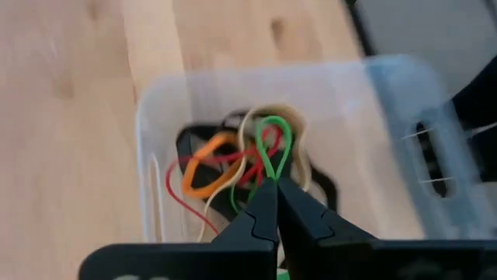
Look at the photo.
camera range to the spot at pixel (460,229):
211 mm
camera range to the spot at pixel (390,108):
259 mm
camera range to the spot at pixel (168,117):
221 mm
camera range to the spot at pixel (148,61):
231 mm
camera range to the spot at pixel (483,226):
199 mm
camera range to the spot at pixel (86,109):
212 mm
